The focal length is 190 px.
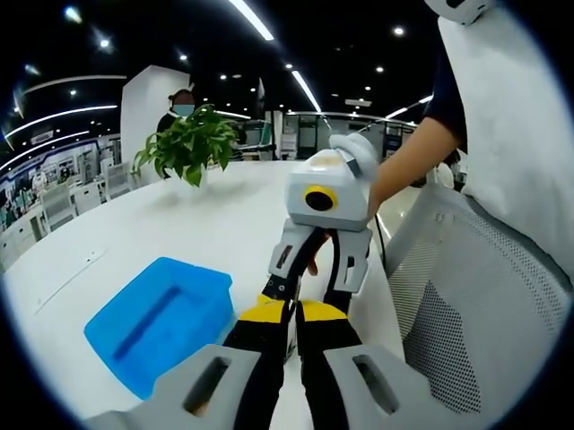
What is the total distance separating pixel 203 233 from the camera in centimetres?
39.4

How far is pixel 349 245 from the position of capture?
16.8 centimetres

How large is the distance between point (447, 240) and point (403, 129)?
6379mm

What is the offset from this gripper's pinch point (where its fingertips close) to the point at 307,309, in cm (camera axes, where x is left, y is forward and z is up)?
(-0.5, -2.1, 0.7)

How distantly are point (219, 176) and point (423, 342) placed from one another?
3.894ft

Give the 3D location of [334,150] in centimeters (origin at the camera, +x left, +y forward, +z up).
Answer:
(-4.0, 16.6, 6.1)

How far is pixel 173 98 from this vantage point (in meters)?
1.121

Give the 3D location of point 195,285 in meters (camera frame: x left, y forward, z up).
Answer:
(0.123, 0.210, -0.089)

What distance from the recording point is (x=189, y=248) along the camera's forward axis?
333 mm

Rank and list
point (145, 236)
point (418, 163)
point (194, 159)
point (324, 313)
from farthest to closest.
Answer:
point (194, 159), point (145, 236), point (418, 163), point (324, 313)

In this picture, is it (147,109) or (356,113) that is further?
(356,113)

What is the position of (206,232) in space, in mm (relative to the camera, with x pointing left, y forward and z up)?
(191, 401, -37)

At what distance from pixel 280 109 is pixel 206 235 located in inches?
215.91

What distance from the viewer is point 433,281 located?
7.70 inches

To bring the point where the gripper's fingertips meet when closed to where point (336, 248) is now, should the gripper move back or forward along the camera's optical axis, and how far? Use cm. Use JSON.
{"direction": "forward", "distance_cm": 5.7}

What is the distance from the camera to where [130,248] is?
1.007ft

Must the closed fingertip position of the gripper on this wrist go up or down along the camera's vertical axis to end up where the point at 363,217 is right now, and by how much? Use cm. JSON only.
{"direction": "up", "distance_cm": 5.8}

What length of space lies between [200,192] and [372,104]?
5810 millimetres

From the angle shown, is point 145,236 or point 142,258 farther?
point 145,236

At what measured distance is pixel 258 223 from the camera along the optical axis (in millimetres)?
450

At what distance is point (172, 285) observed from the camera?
0.717 ft

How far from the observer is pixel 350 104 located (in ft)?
15.522

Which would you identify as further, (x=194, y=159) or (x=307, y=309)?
(x=194, y=159)

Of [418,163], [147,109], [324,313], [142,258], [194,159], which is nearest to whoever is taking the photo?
[324,313]

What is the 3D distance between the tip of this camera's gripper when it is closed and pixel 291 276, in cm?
5.3

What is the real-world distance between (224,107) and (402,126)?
5458mm

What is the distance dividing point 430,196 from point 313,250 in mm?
228
